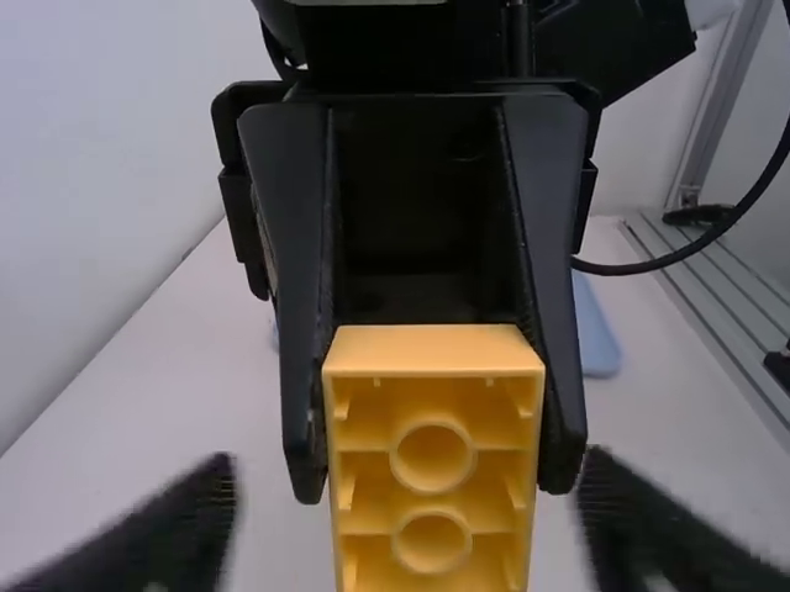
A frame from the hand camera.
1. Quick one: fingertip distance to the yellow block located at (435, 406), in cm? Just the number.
2.9
